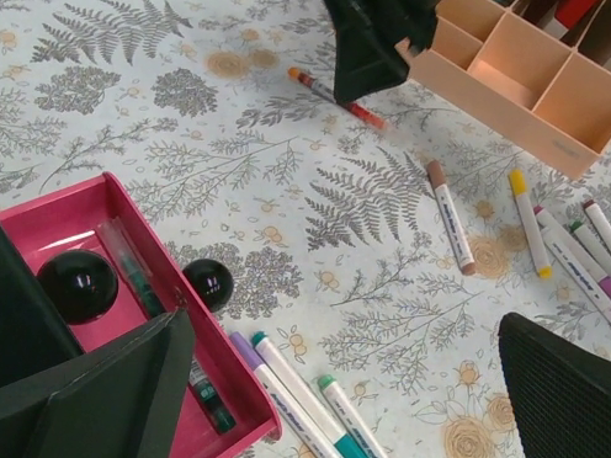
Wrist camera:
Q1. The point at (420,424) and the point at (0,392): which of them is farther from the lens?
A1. The point at (420,424).

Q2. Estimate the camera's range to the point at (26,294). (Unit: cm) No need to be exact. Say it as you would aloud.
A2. Nineteen centimetres.

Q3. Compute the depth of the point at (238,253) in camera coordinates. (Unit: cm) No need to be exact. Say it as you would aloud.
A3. Forty-two centimetres.

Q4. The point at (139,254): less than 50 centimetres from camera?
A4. Yep.

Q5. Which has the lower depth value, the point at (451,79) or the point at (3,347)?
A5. The point at (3,347).

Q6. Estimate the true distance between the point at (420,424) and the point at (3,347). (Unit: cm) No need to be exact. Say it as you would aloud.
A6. Twenty-eight centimetres.

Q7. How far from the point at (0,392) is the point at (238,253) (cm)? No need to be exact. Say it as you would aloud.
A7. Thirty-three centimetres.

